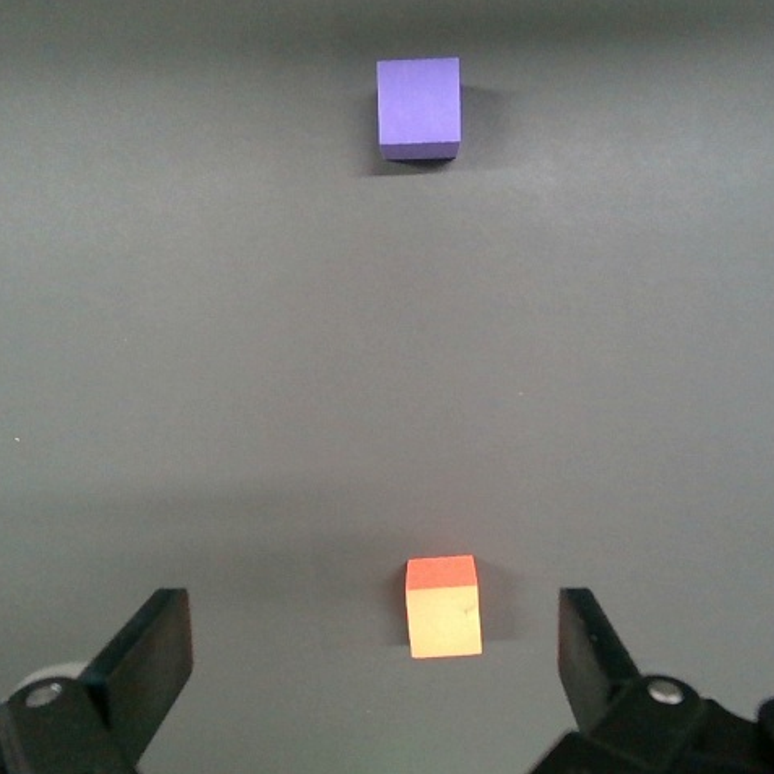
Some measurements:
<question>Teleop here, how wide is the purple block seen at (x=419, y=90) so I can set the jaws (centimetres)?</question>
<answer>about 6.0 centimetres</answer>
<question>For the orange block seen at (x=443, y=625), is its width over 3 centimetres?</question>
<answer>yes</answer>
<question>The orange block seen at (x=443, y=625) is how far from the purple block seen at (x=419, y=90) (centimetres)?</question>
<answer>about 42.9 centimetres</answer>
<question>whats closer to the camera the orange block seen at (x=443, y=625) or the purple block seen at (x=419, y=90)</question>
<answer>the purple block</answer>
<question>What's the overall length of the orange block seen at (x=443, y=625) (centimetres)?</question>
<answer>about 8.4 centimetres</answer>
